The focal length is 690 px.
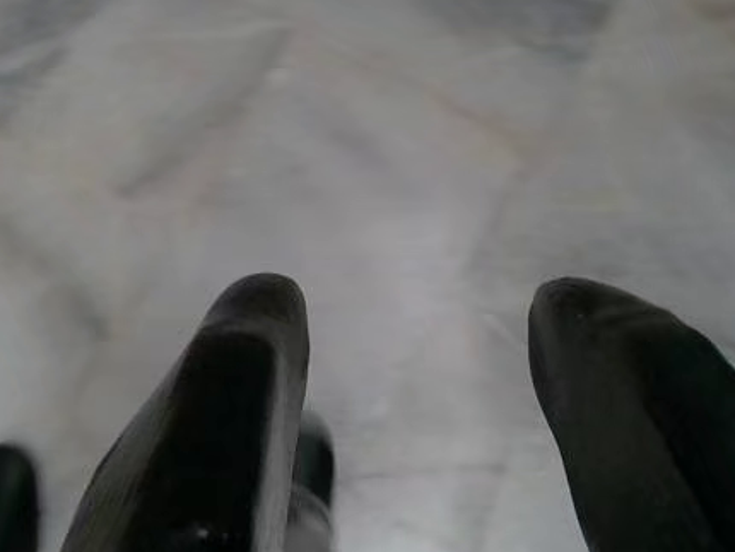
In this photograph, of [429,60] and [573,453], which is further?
[429,60]

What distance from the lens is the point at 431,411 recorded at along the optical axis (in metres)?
0.653

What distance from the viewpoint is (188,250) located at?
673 millimetres

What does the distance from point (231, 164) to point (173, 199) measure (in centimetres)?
7.0

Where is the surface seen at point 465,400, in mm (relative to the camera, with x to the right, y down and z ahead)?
(91, 116, 657)

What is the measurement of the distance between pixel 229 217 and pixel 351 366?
0.627 feet

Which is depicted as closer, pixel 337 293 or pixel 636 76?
pixel 337 293

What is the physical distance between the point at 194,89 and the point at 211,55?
47 millimetres

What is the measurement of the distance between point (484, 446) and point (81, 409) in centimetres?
37.5

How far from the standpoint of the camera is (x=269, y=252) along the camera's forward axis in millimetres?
679

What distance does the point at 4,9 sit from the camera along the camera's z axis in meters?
0.754

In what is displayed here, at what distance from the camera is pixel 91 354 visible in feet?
2.107

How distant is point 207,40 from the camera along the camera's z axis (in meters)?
0.756

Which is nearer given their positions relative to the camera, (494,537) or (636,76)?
(494,537)

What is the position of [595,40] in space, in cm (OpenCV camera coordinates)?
(26.4, -27.4, 81.5)

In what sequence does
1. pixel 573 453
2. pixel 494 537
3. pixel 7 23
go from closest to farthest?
pixel 573 453, pixel 494 537, pixel 7 23

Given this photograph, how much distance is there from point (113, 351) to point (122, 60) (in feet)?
1.076

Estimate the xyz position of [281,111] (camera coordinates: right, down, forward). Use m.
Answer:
(-0.093, -0.176, 0.735)

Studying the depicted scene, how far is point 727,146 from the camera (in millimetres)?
816

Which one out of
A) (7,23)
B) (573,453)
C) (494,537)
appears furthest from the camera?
(7,23)

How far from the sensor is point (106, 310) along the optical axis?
0.652 metres

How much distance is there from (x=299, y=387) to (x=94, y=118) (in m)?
0.711

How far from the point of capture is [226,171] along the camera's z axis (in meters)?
0.704
